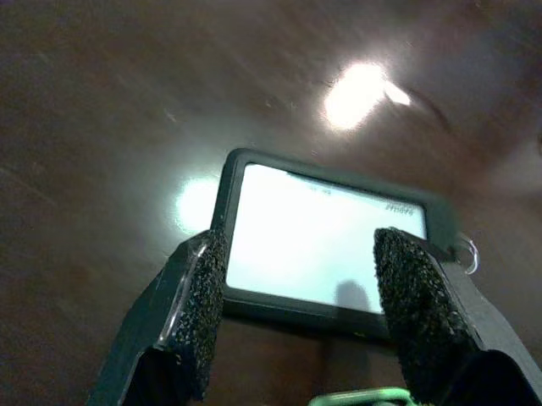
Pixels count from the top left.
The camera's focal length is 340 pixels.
(1) Judging by depth only, is the surface at 367,163 nearer to the viewer than the surface at 41,135? (Y/N)
Solution: N
(2) Can you measure the surface at 262,300 to the black-framed card tag near 318,241? I need it in cm.
Solution: About 3.1 centimetres, straight-line.
(3) What's the camera's distance to the black-framed card tag near 318,241? I need it in cm.
Solution: It's 12.4 centimetres away.
(4) depth from camera for the surface at 378,172
I need it in cm.
Solution: Close to 16.3 centimetres.
(5) Does the surface at 262,300 or the surface at 322,67 sit farther from the camera?
Solution: The surface at 322,67 lies farther out.
(6) How far back from the lens is the surface at 410,134? I need it in cm.
Solution: The camera is 19.4 centimetres from the surface at 410,134.
